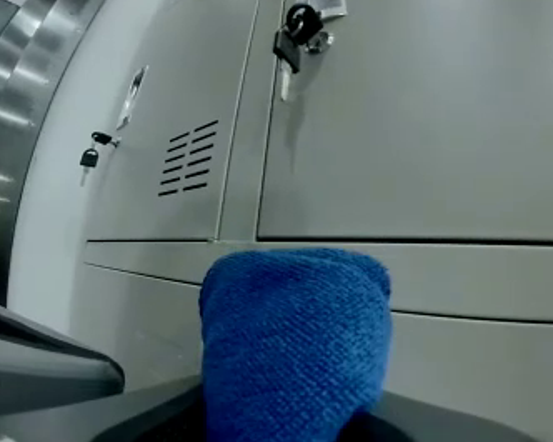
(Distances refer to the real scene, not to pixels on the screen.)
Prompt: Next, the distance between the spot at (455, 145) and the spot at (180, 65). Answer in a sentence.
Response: As the crow flies, the spot at (455, 145) to the spot at (180, 65) is 0.294 meters.

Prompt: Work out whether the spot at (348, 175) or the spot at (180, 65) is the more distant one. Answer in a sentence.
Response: From the camera's viewpoint, the farther of the spot at (348, 175) and the spot at (180, 65) is the spot at (180, 65).

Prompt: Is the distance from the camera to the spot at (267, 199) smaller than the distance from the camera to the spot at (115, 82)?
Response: yes

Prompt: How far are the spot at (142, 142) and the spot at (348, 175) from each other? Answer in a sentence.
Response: The distance separating the spot at (142, 142) and the spot at (348, 175) is roughly 0.244 meters.

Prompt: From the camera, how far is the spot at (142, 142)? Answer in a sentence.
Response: The spot at (142, 142) sits 0.266 meters from the camera.

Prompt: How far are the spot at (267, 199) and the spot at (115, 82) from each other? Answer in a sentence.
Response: A straight line from the spot at (267, 199) to the spot at (115, 82) would be 0.445 meters long.

